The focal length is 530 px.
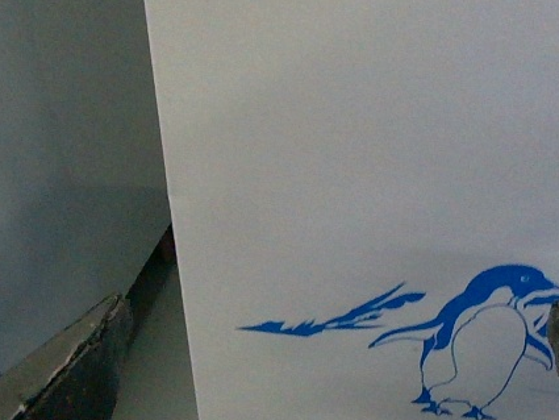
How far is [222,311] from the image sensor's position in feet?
1.077

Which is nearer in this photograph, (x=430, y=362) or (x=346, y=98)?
(x=346, y=98)

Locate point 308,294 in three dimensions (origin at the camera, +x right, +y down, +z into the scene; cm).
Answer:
(1.7, 4.9, 30.9)

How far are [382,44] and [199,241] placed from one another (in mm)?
148

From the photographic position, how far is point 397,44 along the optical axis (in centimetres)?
22.3

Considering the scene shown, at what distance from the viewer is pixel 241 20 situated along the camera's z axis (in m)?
0.229

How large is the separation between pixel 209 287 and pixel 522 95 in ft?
0.659

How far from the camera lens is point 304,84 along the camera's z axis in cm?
24.0

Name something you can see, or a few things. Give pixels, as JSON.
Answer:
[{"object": "grey panel", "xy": [3, 119]}]

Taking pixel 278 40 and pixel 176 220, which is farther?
pixel 176 220

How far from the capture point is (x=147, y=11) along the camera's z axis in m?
0.234

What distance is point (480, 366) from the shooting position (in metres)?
0.318

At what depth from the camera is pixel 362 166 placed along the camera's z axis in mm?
257

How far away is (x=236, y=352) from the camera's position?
346mm

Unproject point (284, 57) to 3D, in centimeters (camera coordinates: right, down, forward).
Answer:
(0.2, -6.8, 23.4)

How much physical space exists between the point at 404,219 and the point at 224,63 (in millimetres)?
119

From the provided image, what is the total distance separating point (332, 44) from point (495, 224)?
0.123 m

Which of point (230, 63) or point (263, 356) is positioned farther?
point (263, 356)
